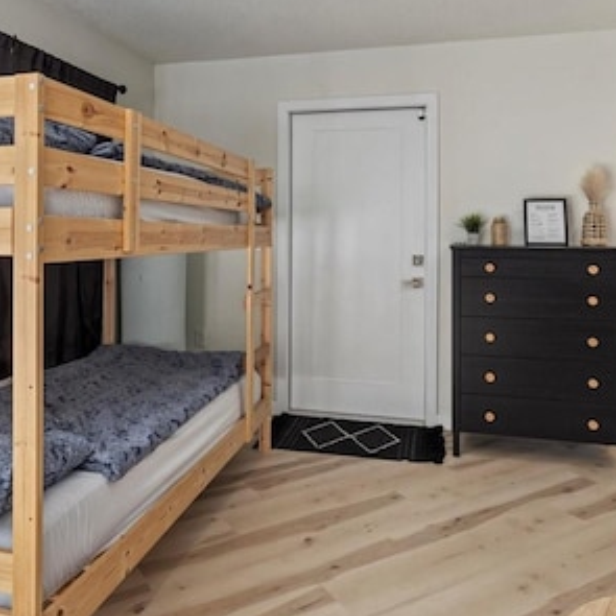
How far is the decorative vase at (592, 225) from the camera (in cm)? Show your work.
Edge pixels: (595, 202), (593, 247)
Physical span ≈ 24.0 cm
Apparent span = √((595 − 593)² + (247 − 202)²) = 45 px
Focal length ≈ 580 px
Distance = focal length × physical span ÷ apparent span = 580 × 24.0 ÷ 45 = 309.3 cm
